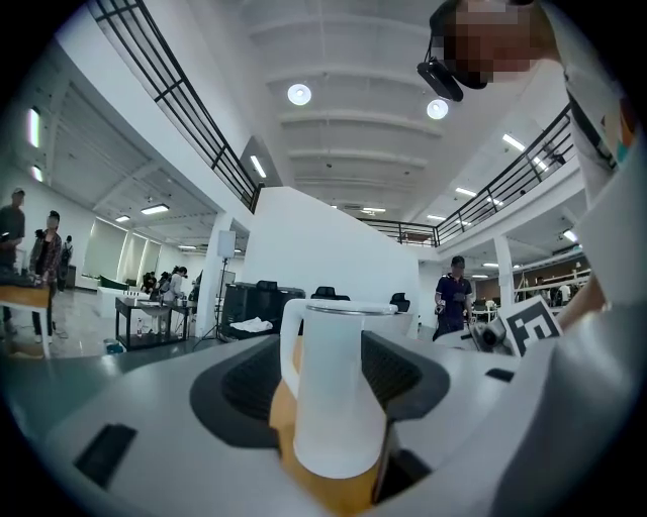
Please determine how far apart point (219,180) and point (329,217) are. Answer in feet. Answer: 7.9 ft
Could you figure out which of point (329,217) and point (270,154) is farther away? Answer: point (270,154)
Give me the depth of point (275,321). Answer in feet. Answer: 6.8 ft
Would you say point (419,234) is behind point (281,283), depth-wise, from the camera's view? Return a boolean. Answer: true
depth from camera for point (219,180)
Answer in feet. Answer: 7.5 ft
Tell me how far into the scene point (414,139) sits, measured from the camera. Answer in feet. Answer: 13.6 ft
